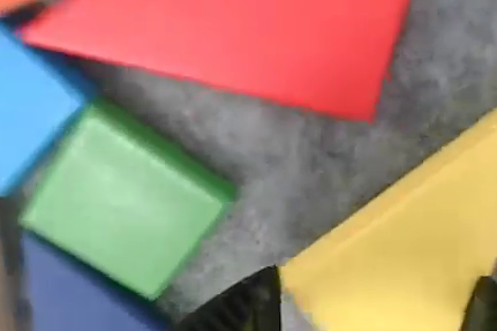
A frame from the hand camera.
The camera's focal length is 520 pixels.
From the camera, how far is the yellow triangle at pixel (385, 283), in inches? 4.4
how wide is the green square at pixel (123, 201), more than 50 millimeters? Nope.
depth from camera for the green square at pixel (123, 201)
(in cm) 11.2
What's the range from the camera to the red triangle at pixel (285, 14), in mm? 94
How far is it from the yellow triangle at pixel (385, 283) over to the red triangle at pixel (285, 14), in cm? 5.8
